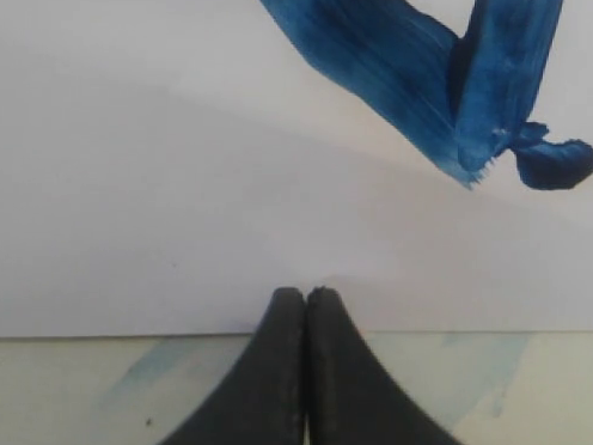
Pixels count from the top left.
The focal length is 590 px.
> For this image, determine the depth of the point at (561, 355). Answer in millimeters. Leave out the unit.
141
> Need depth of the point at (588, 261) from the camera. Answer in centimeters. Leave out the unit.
14.5
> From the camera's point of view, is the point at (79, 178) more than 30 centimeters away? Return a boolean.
False
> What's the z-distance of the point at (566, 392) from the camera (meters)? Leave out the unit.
0.142
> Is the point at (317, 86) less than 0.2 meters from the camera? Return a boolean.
True
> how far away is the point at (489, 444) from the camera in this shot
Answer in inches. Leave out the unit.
5.3
